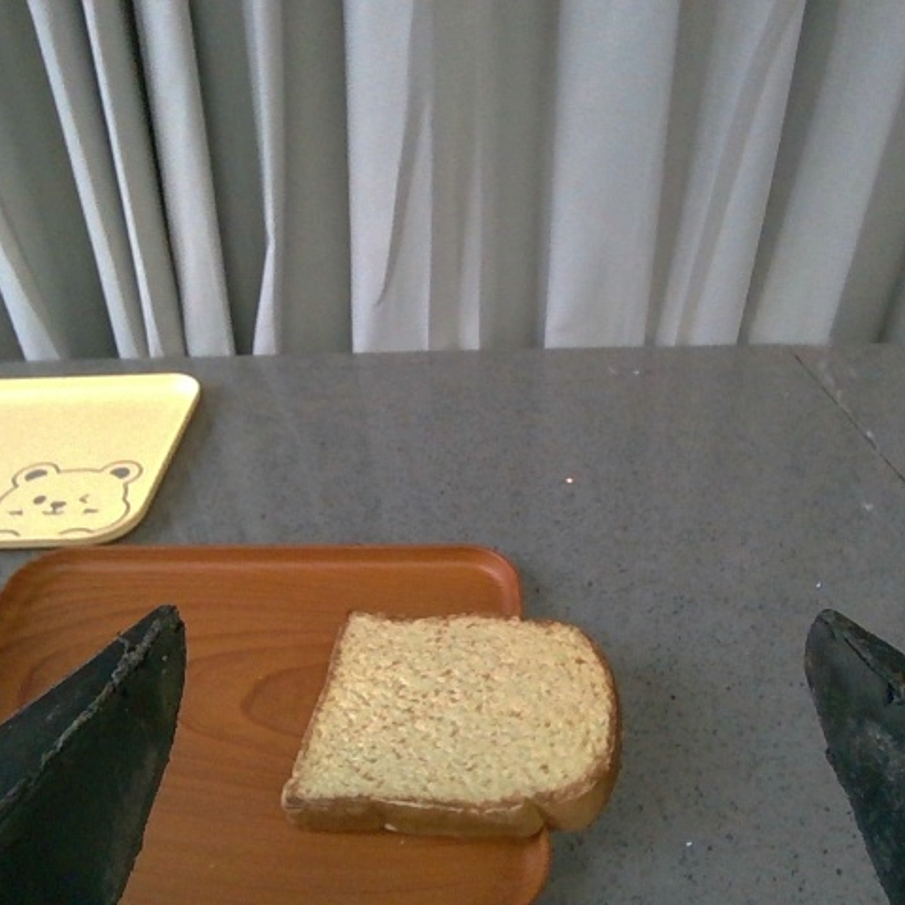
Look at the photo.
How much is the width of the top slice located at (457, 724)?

around 14.1 cm

